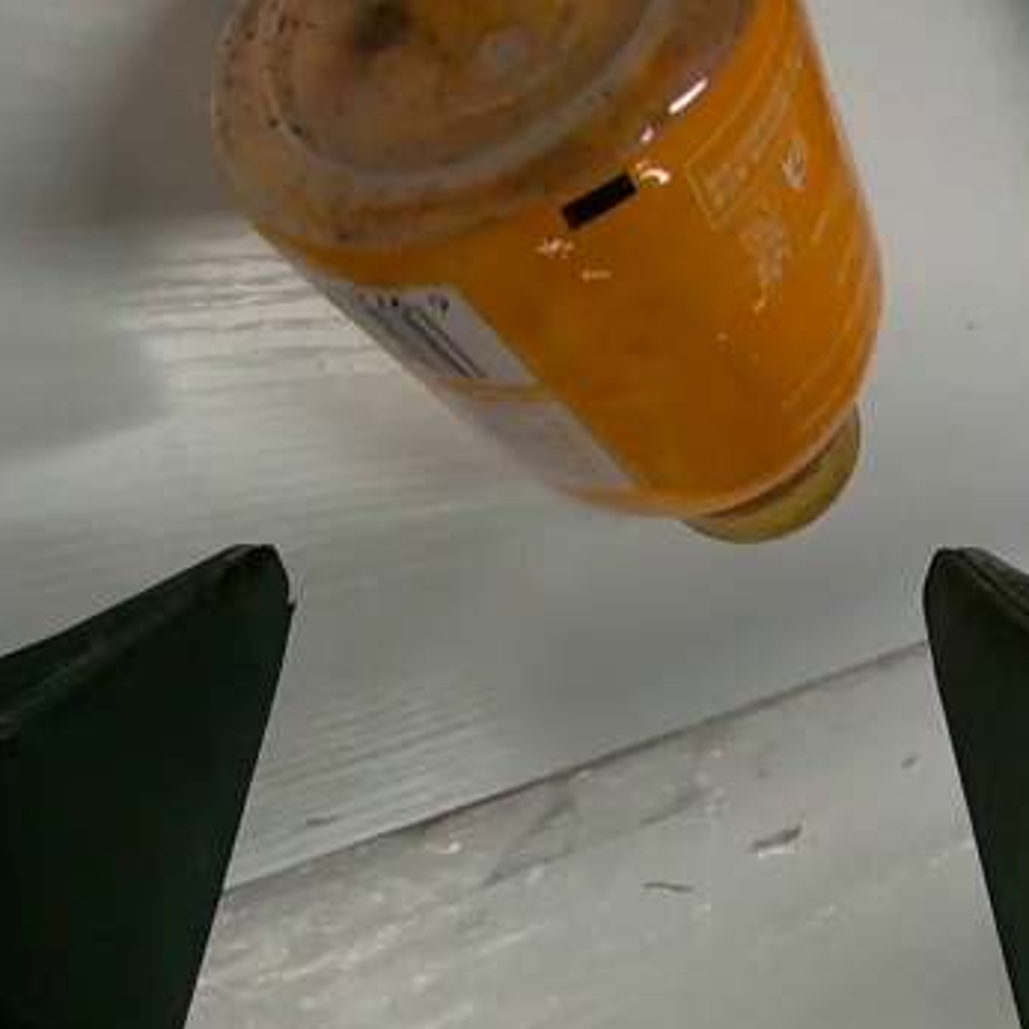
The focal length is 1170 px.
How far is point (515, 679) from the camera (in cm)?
23.6
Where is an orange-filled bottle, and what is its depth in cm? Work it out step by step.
Position in the image: (524, 99)
Edge pixels: (299, 264), (832, 104)
Span in pixels = sqrt((832 - 299)^2 + (264 - 104)^2) = 556 px
Physical span: about 5.8 cm
Distance = focal length * physical span / span in pixels = 1170 * 5.8 / 556 = 12.2 cm
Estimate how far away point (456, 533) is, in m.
0.211
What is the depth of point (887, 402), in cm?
26.5
